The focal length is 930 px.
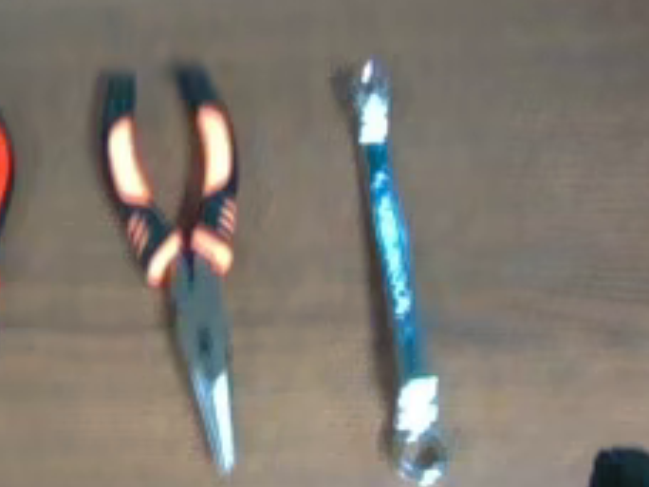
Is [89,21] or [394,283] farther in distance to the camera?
[89,21]

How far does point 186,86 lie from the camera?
39.0 cm

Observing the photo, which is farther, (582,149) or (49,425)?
(582,149)

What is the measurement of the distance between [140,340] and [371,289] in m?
0.092

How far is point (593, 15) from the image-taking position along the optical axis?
0.441 metres

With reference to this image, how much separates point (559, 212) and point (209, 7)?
6.85 inches

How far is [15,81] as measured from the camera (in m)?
0.389

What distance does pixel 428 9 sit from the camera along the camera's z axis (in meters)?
0.432

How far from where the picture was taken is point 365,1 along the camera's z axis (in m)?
0.429

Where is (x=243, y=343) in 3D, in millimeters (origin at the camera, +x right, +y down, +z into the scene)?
(-32, 38, 361)

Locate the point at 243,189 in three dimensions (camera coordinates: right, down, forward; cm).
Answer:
(-3.4, -2.3, 38.5)

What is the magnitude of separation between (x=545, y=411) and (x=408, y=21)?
0.579 feet

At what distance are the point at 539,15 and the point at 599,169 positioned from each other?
0.257 feet

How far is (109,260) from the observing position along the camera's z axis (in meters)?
0.365

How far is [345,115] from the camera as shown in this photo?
1.328 ft

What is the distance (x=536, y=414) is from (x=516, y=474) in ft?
0.077

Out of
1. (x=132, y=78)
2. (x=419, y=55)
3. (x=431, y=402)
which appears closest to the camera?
(x=431, y=402)

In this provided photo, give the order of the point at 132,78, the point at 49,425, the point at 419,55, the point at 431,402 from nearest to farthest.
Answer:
the point at 49,425
the point at 431,402
the point at 132,78
the point at 419,55

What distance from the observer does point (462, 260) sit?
0.386m

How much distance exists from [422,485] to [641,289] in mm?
119

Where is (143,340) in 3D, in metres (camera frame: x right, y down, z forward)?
(-0.070, 0.037, 0.355)

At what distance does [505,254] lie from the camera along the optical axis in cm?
39.0

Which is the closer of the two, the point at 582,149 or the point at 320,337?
the point at 320,337
